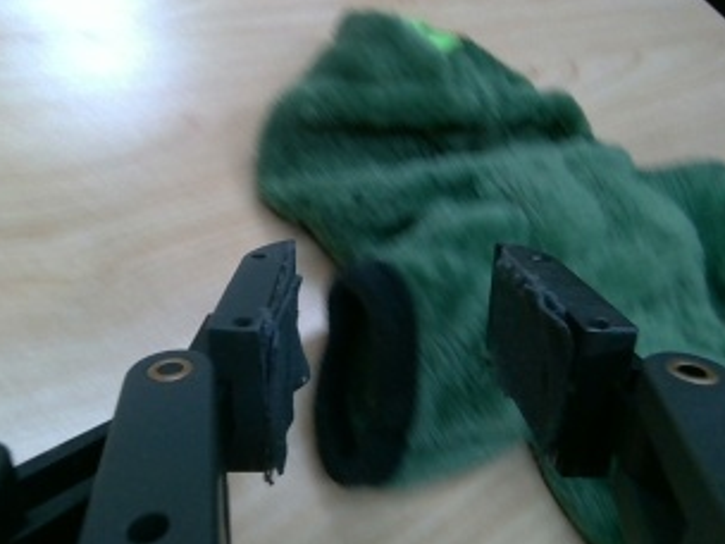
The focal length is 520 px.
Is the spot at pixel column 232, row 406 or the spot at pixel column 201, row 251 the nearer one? the spot at pixel column 232, row 406
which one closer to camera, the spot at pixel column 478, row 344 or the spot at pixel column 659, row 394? the spot at pixel column 659, row 394
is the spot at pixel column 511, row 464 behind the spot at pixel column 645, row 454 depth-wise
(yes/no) yes
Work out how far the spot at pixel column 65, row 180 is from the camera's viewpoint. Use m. approx. 0.14 m
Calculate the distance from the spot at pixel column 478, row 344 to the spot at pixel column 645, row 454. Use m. approx. 0.06 m
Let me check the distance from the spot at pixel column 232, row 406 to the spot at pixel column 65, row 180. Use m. approx. 0.10 m
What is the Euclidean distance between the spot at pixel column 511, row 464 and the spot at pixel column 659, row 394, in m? approx. 0.09 m
